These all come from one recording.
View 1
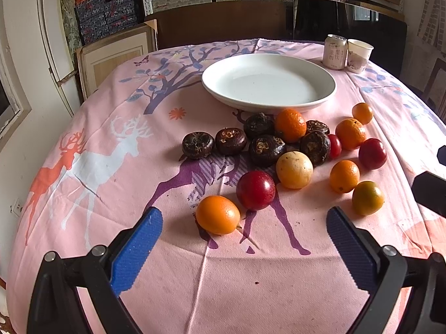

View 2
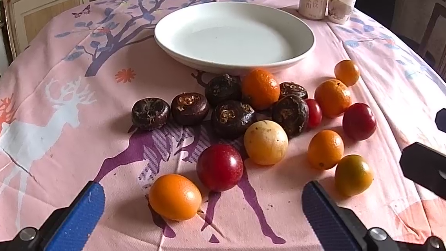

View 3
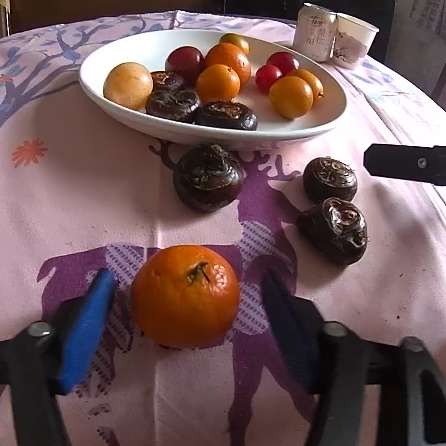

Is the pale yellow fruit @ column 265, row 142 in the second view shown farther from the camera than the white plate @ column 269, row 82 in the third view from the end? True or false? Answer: False
